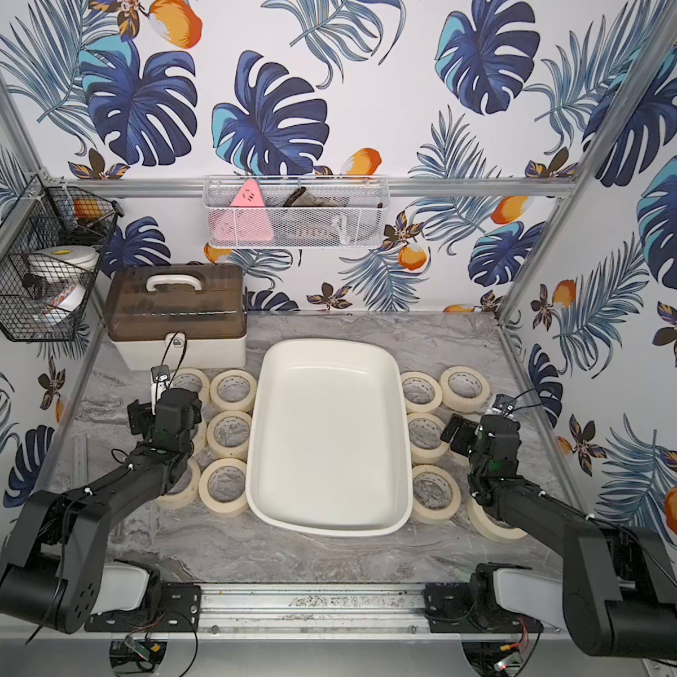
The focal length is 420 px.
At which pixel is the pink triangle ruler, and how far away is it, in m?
(246, 222), 0.886 m
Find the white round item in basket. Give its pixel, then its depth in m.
(59, 263), 0.804 m
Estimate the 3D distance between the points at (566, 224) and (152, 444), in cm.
105.1
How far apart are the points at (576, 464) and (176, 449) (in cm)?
89.3
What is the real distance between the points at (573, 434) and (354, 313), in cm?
62.2
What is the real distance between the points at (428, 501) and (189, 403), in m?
0.55
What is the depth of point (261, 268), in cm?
115.2
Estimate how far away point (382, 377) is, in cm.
107.4
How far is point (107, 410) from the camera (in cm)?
102.8
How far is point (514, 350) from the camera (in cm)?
121.4
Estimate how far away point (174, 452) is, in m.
0.70
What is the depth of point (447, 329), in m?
1.20
